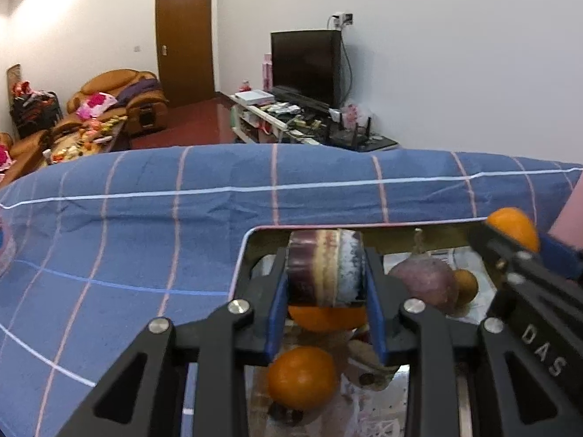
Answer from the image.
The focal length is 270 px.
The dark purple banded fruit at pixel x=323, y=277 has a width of 2.8 centimetres.
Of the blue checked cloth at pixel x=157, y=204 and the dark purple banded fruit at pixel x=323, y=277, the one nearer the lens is the dark purple banded fruit.
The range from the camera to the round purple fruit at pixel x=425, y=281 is 14.1 centimetres.
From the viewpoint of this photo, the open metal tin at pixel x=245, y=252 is 16.1 centimetres away.
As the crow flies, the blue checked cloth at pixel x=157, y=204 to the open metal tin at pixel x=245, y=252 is 11.5 centimetres.
